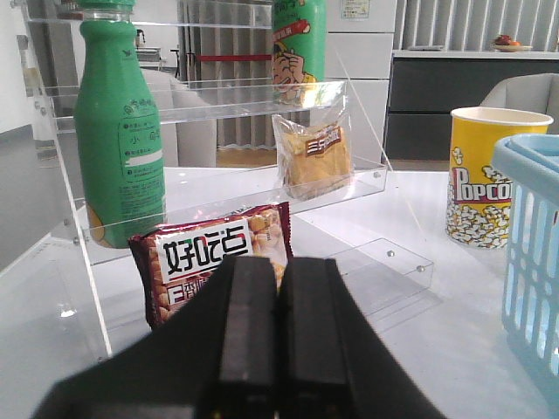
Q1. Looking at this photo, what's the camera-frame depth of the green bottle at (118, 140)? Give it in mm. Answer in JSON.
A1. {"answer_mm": 335}

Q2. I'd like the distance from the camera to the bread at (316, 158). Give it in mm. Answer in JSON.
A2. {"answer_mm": 452}

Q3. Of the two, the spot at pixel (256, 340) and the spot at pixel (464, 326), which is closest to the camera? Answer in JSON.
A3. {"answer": "spot at pixel (256, 340)"}

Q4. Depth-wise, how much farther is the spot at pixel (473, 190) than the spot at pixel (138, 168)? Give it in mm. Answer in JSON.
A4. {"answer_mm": 220}

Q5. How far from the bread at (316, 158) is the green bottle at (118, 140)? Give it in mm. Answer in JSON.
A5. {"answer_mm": 202}

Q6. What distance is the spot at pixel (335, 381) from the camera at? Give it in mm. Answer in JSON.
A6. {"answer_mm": 70}

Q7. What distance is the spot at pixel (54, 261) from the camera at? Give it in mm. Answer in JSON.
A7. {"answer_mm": 545}

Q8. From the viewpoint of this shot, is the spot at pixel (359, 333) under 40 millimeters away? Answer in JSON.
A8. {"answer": false}

